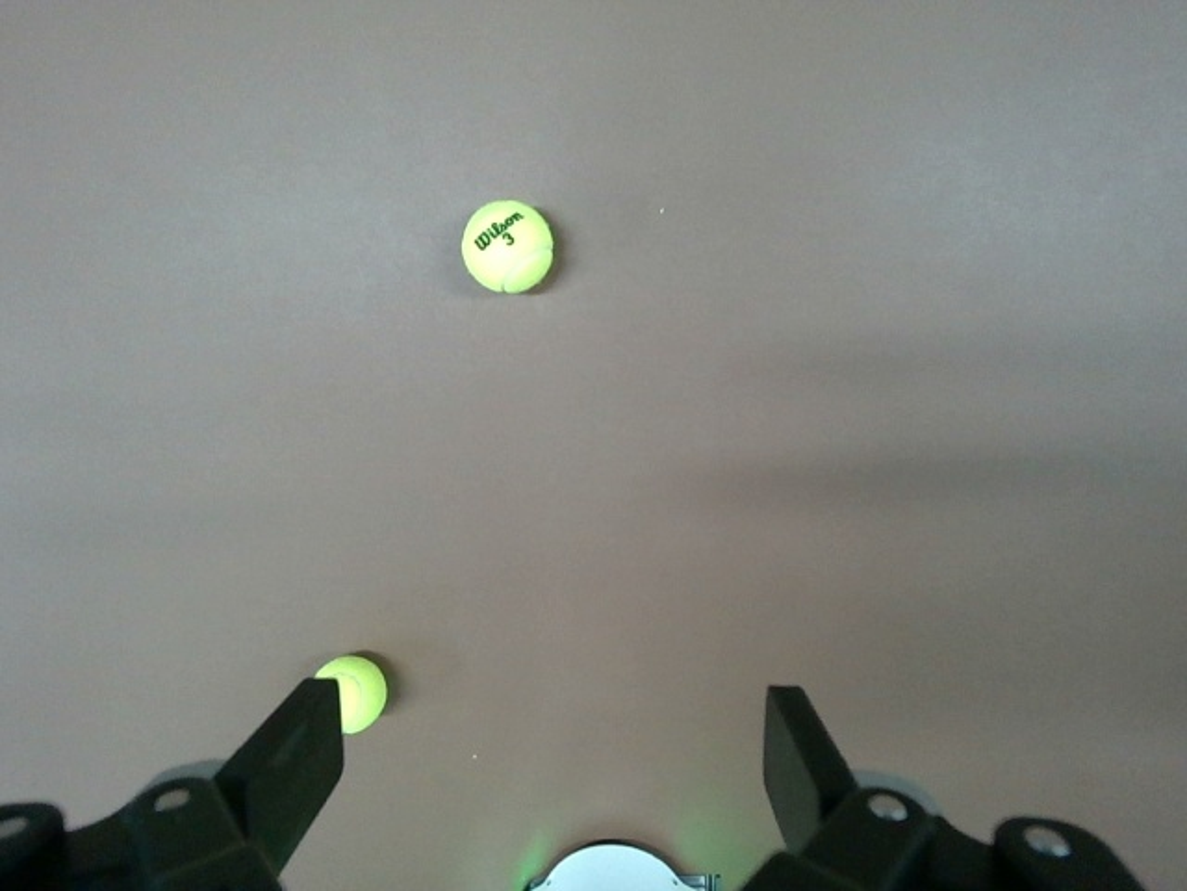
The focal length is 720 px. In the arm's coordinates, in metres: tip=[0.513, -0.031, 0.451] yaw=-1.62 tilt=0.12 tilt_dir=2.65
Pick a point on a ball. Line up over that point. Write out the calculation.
Ball: at (509, 236)
Where the gripper would land: (615, 420)
Gap right in the image ≈ -0.074 m
Gap up in the image ≈ 0.148 m
Image right, in the arm's axes = (cos(yaw), sin(yaw)) = (cos(-1.62), sin(-1.62)) = (-0.049, -0.999)
Image up, in the arm's axes = (-sin(yaw), cos(yaw)) = (0.999, -0.049)
Move = gap right × image right + gap up × image up = -0.074 × (-0.049, -0.999) + 0.148 × (0.999, -0.049) = (0.151, 0.067) m
Goal = tip + move = (0.513, -0.031) + (0.151, 0.067) = (0.664, 0.036) m
Distance to move = √(0.151² + 0.067²) = 0.165 m
Already lined up (within 0.02 m)? 0.165 ≥ 0.02, so no
